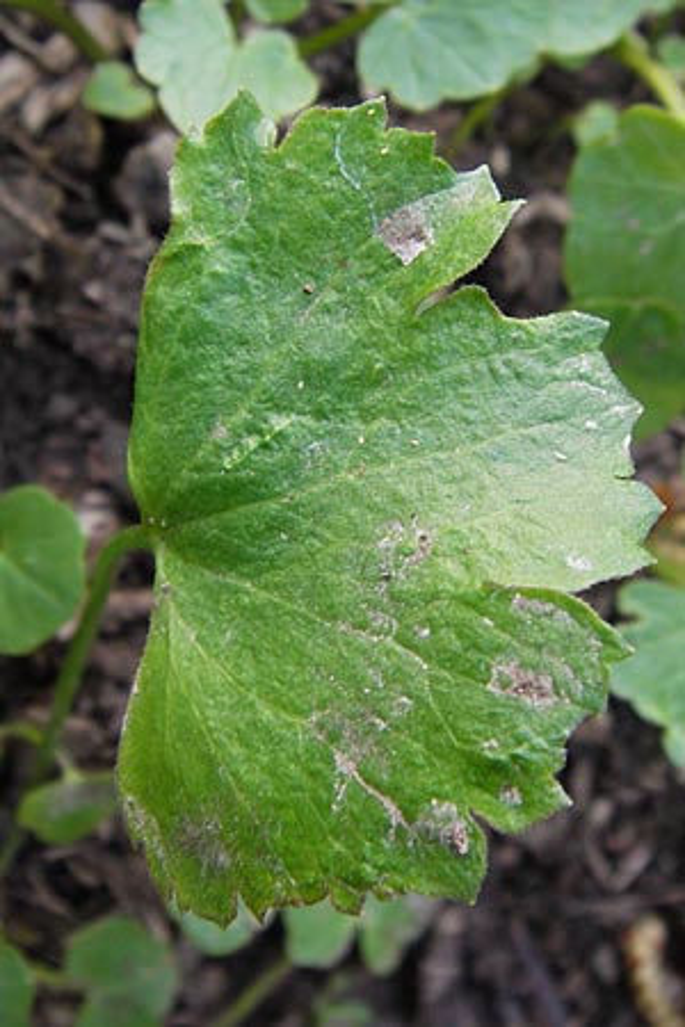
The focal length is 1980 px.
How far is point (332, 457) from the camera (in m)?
0.150
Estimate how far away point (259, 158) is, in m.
0.154
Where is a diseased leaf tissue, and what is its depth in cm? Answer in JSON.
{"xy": [359, 528], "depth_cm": 14.9}
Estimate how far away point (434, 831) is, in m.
0.145
